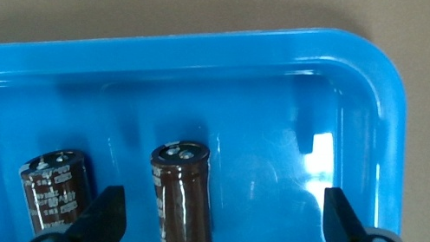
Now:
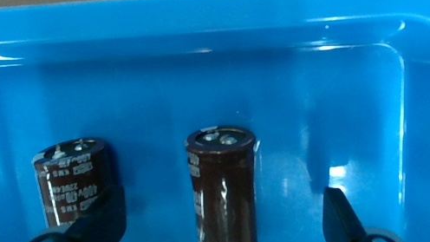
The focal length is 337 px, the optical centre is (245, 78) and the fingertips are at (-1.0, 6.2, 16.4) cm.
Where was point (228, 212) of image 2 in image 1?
[185, 214]
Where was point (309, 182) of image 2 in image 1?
[258, 187]
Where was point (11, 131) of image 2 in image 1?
[0, 143]
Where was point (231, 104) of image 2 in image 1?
[192, 122]
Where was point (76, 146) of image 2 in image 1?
[58, 157]
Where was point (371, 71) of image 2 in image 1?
[310, 97]
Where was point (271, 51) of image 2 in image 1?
[226, 79]
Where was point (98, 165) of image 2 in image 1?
[76, 174]
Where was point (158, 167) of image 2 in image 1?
[128, 175]
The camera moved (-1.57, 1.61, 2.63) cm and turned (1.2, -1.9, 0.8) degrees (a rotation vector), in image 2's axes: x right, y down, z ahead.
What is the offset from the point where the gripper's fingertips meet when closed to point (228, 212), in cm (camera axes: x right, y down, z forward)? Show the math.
Same point in image 1: (185, 214)
Lens distortion: small
With the camera's turn undone = (185, 214) rotated by (-1.2, 1.9, -0.8) degrees = (198, 222)
Parallax in x = 198 − 228 = -30 px
Pixels from centre = 198 − 245 = -47 px
Depth = (focal length × move right − pixels from centre × move ahead) / parallax = (337 × (-1.57) − (-47) × 2.63) / (-30) = (-529.09 − (-123.61)) / (-30) = -405.48 / (-30) = 13.5 cm
Right of the camera = (x − centre x) × depth / focal length = (228 − 245) × 13.5 / 337 = -0.7 cm
Down from the camera = (y − centre y) × depth / focal length = (212 − 78) × 13.5 / 337 = 5.4 cm
Offset = (right, down, depth) − fingertips = (-0.7, 5.4, 13.5) − (-1.0, 6.2, 16.4) = (0.3, -0.8, -2.9) cm
Between the fingers? maybe
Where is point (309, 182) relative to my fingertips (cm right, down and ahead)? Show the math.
Same point in image 1: (258, 187)
Lens distortion: small
With the camera's turn undone = (258, 187) rotated by (-1.2, 1.9, -0.8) degrees = (271, 195)
Parallax in x = 271 − 309 = -38 px
Pixels from centre = 271 − 245 = 26 px
Depth = (focal length × move right − pixels from centre × move ahead) / parallax = (337 × (-1.57) − 26 × 2.63) / (-38) = (-529.09 − 68.38) / (-38) = -597.47 / (-38) = 15.7 cm
Right of the camera = (x − centre x) × depth / focal length = (309 − 245) × 15.7 / 337 = 3.0 cm
Down from the camera = (y − centre y) × depth / focal length = (182 − 78) × 15.7 / 337 = 4.8 cm
Offset = (right, down, depth) − fingertips = (3.0, 4.8, 15.7) − (-1.0, 6.2, 16.4) = (4.0, -1.4, -0.7) cm
Between the fingers? maybe
